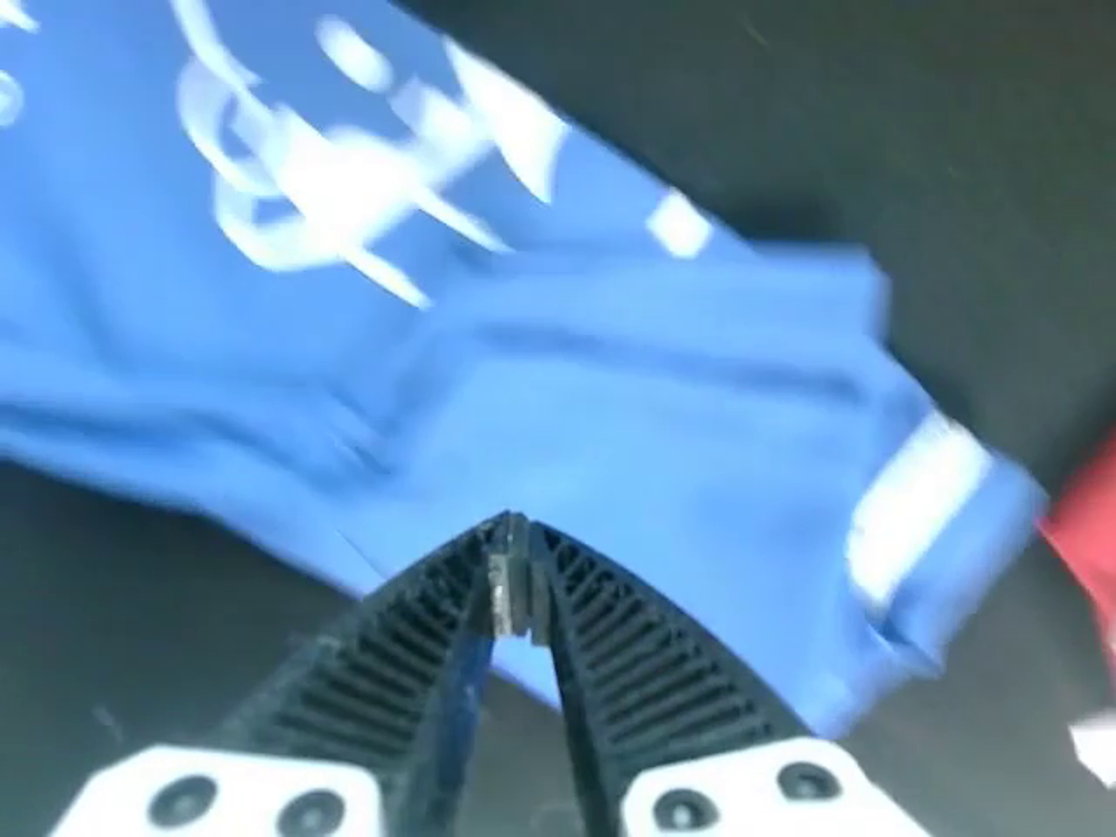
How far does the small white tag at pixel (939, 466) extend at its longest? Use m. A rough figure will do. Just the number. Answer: 0.05
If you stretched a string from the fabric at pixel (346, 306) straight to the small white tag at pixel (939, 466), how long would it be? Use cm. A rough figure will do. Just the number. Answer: 16
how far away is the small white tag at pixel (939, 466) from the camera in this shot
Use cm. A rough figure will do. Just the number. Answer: 21
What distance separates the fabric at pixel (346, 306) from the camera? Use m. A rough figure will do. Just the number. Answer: 0.19
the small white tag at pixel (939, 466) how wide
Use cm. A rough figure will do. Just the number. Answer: 2
